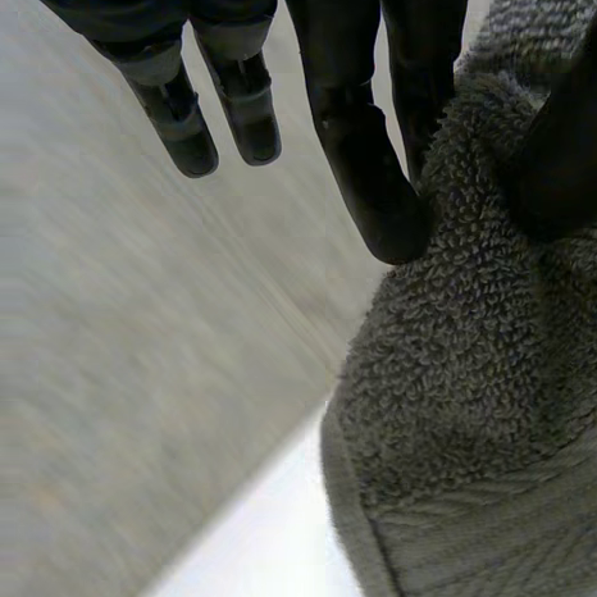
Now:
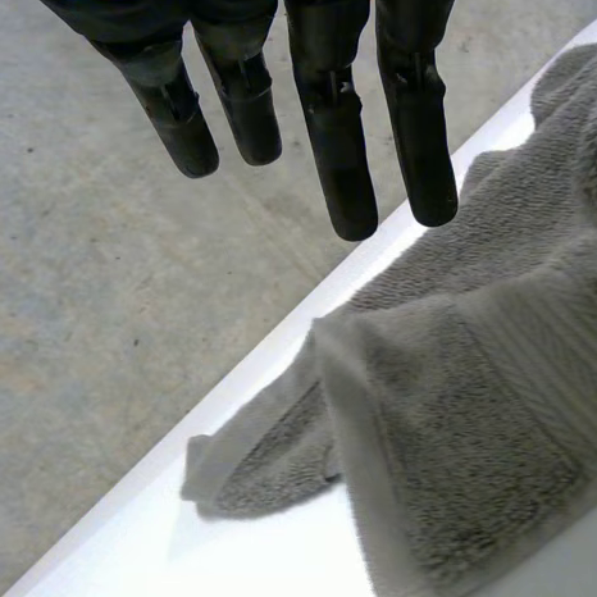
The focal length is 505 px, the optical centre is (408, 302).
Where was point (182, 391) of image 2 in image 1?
[212, 498]
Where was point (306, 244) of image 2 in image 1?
[336, 343]
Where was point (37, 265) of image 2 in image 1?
[75, 376]
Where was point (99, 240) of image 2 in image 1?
[138, 347]
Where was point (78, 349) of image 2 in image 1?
[111, 460]
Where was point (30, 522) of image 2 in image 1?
out of view
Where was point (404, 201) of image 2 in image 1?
hidden
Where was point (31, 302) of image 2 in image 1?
[67, 415]
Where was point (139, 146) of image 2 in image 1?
[182, 251]
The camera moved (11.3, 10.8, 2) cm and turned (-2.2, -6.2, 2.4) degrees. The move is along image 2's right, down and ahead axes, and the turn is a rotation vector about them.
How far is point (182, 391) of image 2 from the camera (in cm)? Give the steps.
Same point in image 1: (212, 498)
Lens distortion: small
Without the rotation = (212, 498) rotated by (2.2, 6.2, -2.4) degrees = (282, 476)
Shift in x = 282 - 182 = 100 px
Pixels from centre = 282 - 408 = -126 px
Depth = (focal length · move right - pixels from centre · move ahead) / shift = (505 · 11.3 - (-126) · 2) / 100 = (5706.5 - (-252)) / 100 = 5958.5 / 100 = 59.6 cm
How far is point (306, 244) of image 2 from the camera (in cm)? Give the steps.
Same point in image 1: (336, 343)
Lens distortion: small
Without the rotation = (336, 343) rotated by (2.2, 6.2, -2.4) degrees = (393, 325)
Shift in x = 393 - 306 = 87 px
Pixels from centre = 393 - 408 = -15 px
Depth = (focal length · move right - pixels from centre · move ahead) / shift = (505 · 11.3 - (-15) · 2) / 87 = (5706.5 - (-30)) / 87 = 5736.5 / 87 = 65.9 cm
